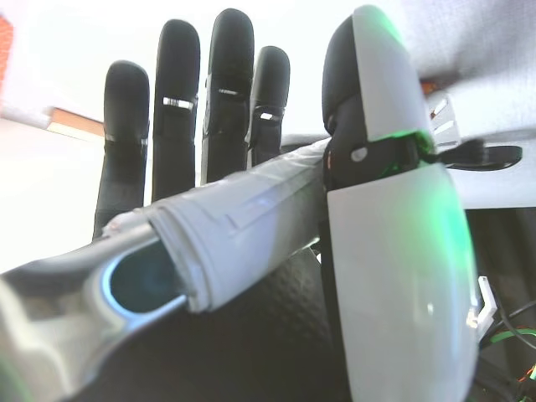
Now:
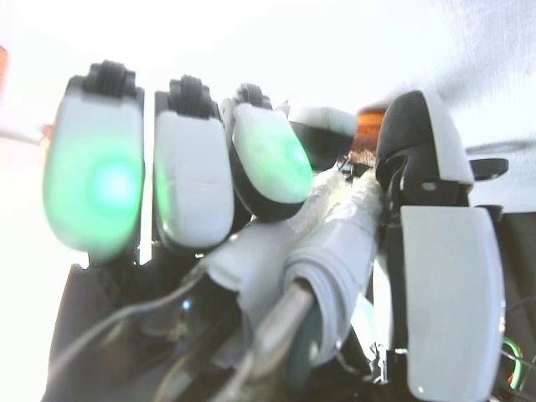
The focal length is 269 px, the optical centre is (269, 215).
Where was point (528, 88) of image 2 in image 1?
out of view
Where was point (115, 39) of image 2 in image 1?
[121, 12]
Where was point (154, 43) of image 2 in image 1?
[160, 17]
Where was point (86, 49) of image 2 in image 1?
[92, 23]
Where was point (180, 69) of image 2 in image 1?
hidden
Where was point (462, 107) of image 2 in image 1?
[476, 89]
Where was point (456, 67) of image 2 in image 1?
[470, 43]
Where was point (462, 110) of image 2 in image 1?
[476, 93]
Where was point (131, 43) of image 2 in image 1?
[137, 16]
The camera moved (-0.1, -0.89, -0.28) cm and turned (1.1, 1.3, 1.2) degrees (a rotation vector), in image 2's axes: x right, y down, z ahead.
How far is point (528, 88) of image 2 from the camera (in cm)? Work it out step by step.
In image 1: out of view, so can't triangulate
Depth ≈ 14.9 cm
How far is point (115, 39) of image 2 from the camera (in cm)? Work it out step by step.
In image 1: (121, 12)
Lens distortion: too large to triangulate
Depth ≈ 13.8 cm
